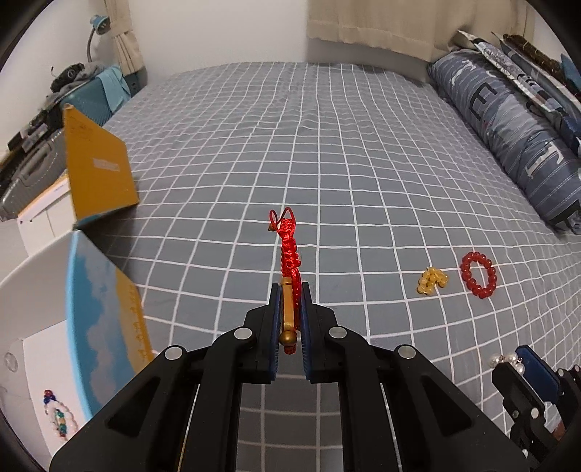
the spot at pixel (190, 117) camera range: 21.3 inches
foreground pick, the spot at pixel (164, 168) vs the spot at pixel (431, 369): The spot at pixel (431, 369)
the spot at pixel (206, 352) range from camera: 2.8 inches
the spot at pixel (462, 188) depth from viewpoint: 13.7 inches
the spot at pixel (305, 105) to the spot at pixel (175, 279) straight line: 22.3 inches
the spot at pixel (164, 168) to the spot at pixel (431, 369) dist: 18.7 inches
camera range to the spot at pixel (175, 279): 9.0 inches
